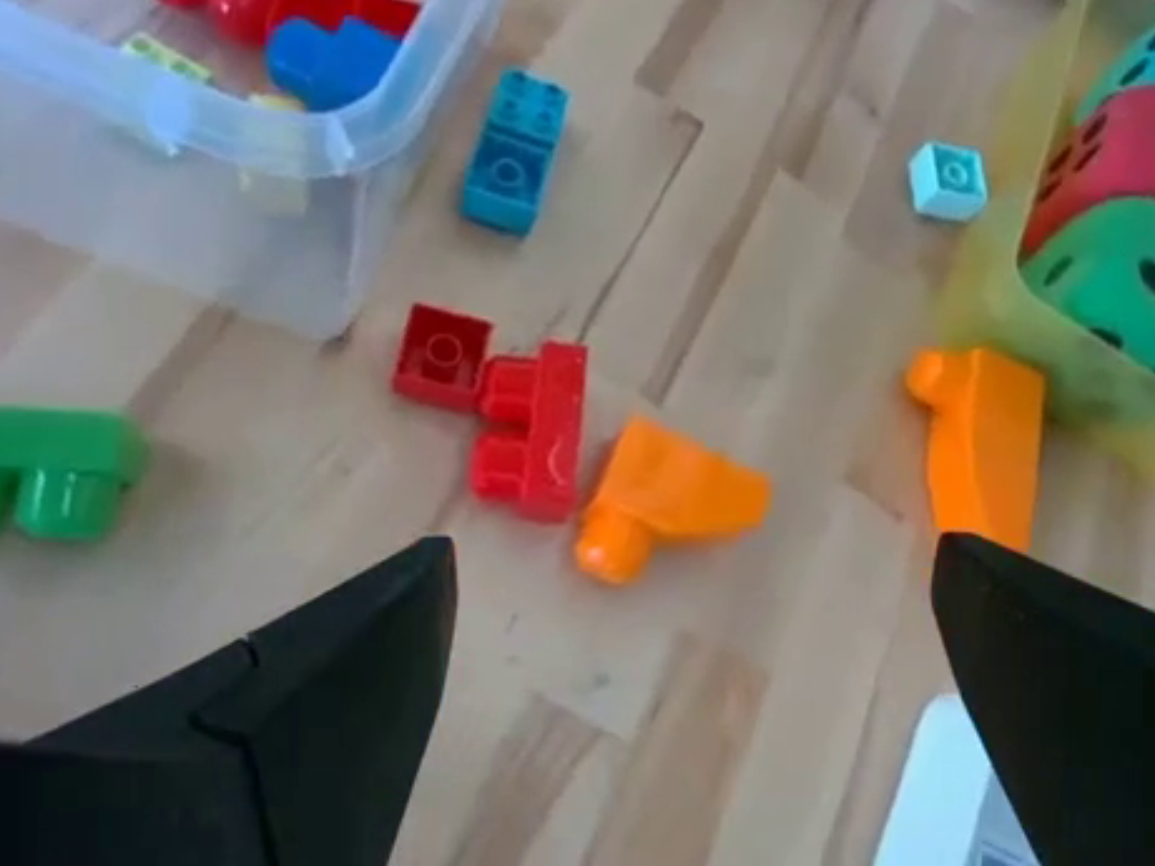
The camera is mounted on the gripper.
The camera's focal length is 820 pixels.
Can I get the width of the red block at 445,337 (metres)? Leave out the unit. 0.031
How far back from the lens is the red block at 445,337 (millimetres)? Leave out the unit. 311
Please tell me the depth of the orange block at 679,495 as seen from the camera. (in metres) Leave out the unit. 0.306
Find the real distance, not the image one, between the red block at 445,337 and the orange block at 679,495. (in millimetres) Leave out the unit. 107
